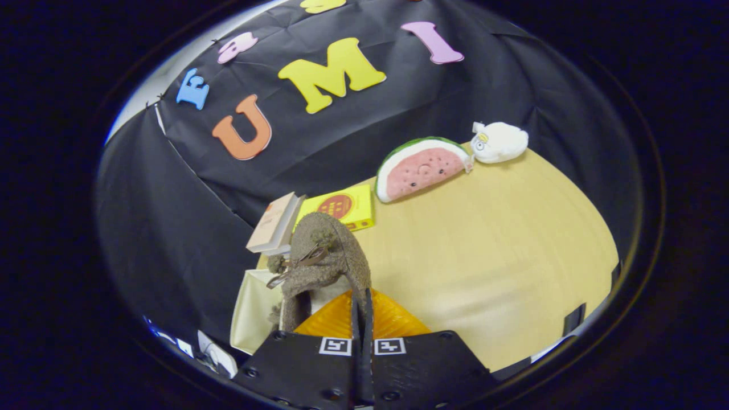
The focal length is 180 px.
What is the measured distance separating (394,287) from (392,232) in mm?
171

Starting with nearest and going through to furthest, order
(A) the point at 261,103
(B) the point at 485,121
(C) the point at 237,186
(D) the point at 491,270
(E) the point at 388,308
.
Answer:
(E) the point at 388,308 < (D) the point at 491,270 < (A) the point at 261,103 < (B) the point at 485,121 < (C) the point at 237,186

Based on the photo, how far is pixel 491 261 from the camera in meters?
0.29

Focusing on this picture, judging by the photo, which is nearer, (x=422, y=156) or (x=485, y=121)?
(x=422, y=156)

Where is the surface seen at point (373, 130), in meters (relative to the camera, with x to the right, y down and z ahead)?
(0.016, -0.365, 0.689)

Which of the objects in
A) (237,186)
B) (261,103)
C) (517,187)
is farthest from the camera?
(237,186)

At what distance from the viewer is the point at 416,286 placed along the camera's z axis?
327 millimetres

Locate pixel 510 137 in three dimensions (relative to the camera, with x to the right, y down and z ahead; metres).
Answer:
(0.422, -0.243, 0.385)

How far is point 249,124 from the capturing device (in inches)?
23.92

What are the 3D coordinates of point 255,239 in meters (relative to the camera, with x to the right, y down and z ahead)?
(-0.416, 0.131, 0.565)

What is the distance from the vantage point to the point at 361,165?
0.80 meters

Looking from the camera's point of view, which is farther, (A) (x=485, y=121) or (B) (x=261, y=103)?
(A) (x=485, y=121)

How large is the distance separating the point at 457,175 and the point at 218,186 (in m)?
1.19

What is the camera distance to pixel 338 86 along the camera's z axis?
55.0 cm

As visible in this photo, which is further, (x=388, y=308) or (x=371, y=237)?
(x=371, y=237)

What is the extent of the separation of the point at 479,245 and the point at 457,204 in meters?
0.15

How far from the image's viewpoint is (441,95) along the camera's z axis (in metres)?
0.58

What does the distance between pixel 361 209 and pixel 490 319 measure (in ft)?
1.50

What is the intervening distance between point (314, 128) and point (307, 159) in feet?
0.54

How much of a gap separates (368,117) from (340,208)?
1.432 feet

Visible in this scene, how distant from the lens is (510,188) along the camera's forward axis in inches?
15.24

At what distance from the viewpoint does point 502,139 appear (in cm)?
39.9

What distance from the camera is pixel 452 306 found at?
25.9cm
